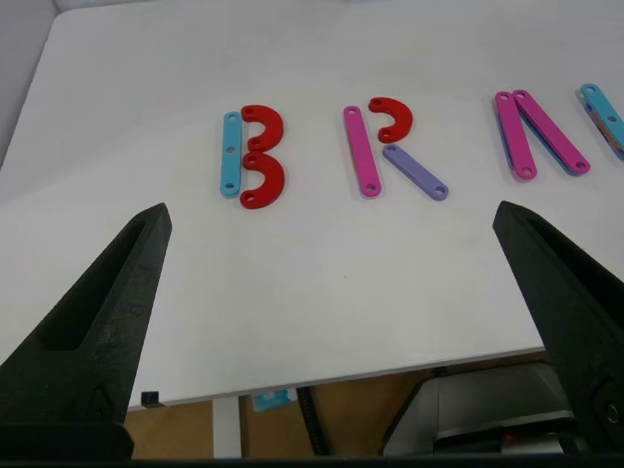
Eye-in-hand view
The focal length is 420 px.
> Depth-wise, the surface at <470, 290> or the surface at <398, 48>: which comes first? Tell me briefly.
The surface at <470, 290> is closer.
> Distance of the surface at <485, 251> from the lens? Use inches. Tell me briefly.
15 inches.
> What's the camera depth reading for the surface at <525, 227>? Use inches. Tell me briefly.
Its depth is about 4 inches.
> Say whether the surface at <40, 395> is located less than 3.3 inches from the camera that shot this. (Y/N)
Y
> In this picture, how far from the camera is the surface at <315, 75>? Use inches. Tell me briefly.
Depth: 20 inches.
> How far away from the viewer does the surface at <80, 48> sit? Use inches. Tell me briefly.
About 22 inches.
